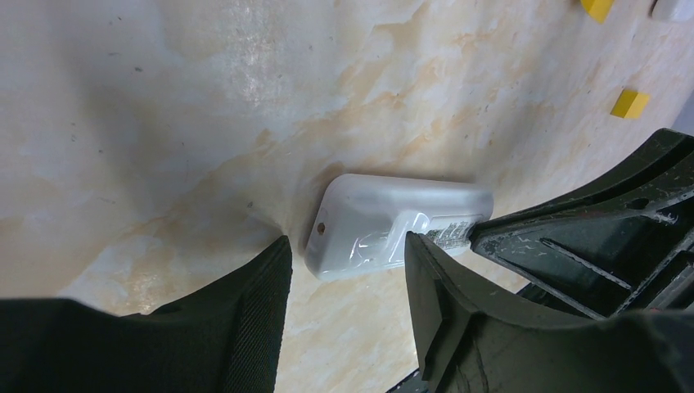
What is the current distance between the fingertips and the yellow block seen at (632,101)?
0.338 m.

